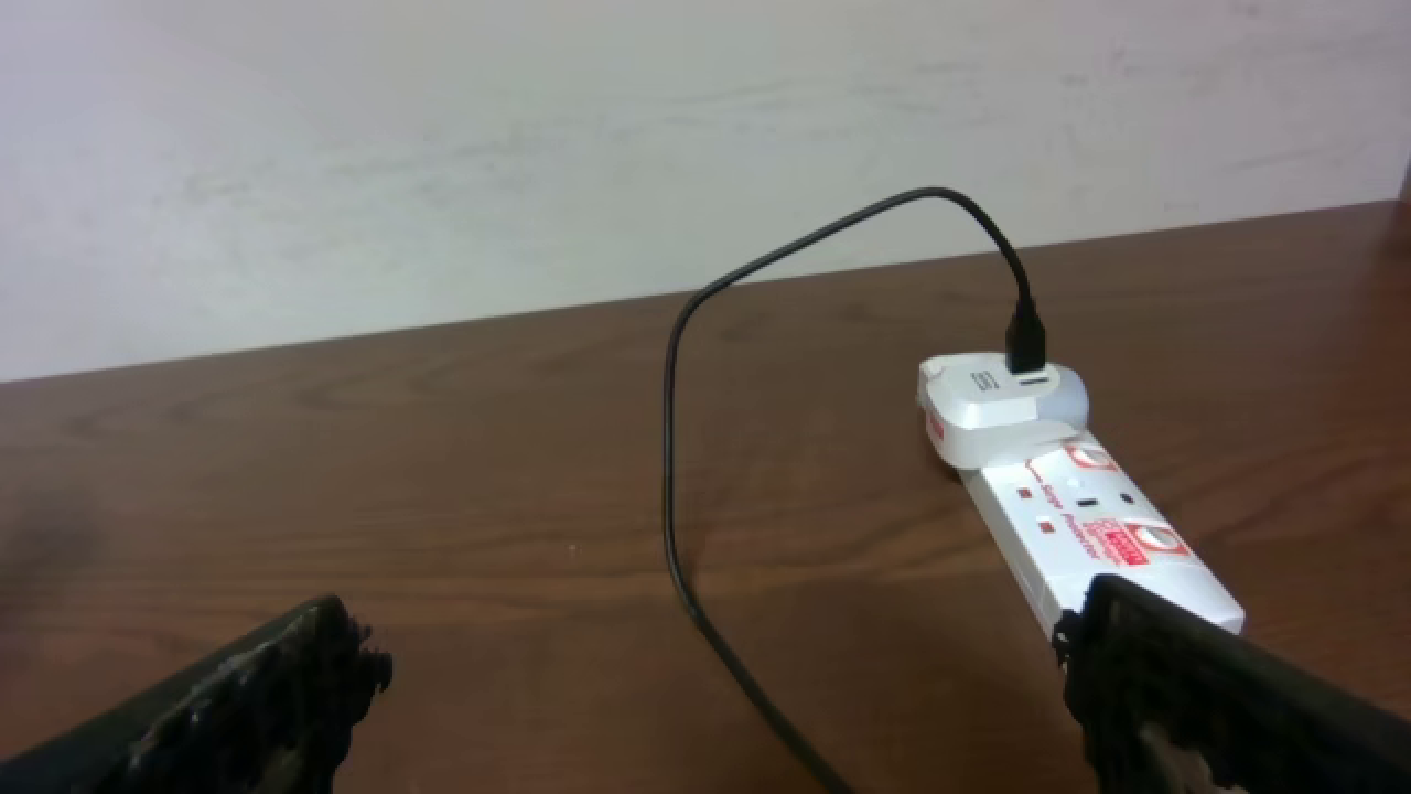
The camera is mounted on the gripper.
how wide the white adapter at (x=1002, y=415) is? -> 6.8 centimetres
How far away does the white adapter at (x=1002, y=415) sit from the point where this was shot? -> 31.9 centimetres
